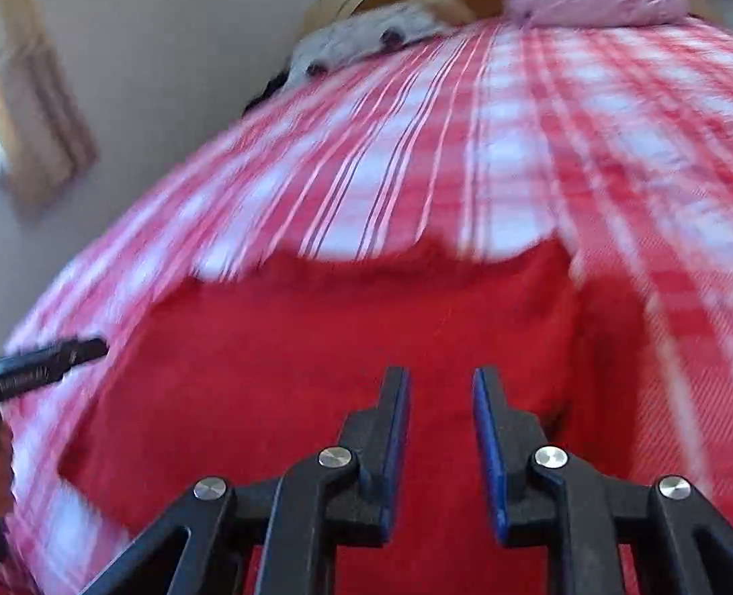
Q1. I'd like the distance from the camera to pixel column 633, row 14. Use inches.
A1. Depth: 31.0 inches.

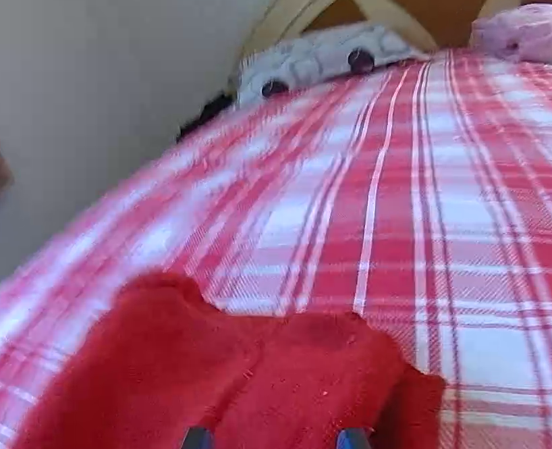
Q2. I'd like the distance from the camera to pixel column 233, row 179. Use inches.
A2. Depth: 23.1 inches.

